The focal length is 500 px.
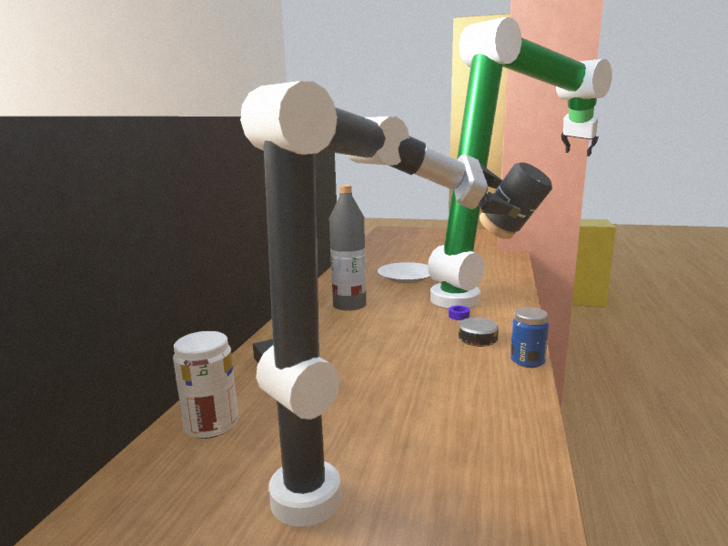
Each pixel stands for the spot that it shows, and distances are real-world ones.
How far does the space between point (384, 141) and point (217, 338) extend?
0.388m

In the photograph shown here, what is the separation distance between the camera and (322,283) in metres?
1.494

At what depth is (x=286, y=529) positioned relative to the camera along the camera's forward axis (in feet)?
1.955

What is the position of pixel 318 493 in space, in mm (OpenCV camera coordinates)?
(-55, 266, 602)

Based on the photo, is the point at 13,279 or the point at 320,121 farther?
the point at 13,279

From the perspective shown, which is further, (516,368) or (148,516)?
(516,368)

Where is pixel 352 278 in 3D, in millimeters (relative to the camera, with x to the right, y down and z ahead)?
(-28, 15, 1251)

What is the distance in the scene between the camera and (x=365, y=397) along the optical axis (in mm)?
875

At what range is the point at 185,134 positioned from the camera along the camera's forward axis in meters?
1.172

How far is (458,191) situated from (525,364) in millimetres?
395

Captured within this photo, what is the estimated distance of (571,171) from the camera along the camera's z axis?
1673 millimetres

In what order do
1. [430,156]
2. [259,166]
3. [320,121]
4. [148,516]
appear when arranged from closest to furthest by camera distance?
1. [320,121]
2. [148,516]
3. [430,156]
4. [259,166]

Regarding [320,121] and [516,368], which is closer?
[320,121]

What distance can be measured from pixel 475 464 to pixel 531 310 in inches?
14.63

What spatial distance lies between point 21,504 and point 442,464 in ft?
2.226

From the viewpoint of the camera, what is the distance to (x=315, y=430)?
587 millimetres

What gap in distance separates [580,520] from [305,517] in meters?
0.328

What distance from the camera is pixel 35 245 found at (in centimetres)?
80.6

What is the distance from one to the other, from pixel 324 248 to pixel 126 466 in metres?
1.519

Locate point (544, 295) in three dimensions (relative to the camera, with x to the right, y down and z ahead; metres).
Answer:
(0.656, 0.081, 1.815)

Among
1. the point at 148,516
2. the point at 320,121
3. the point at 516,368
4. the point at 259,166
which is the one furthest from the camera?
the point at 259,166

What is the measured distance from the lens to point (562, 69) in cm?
127.2

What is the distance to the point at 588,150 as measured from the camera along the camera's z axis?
1.488 metres
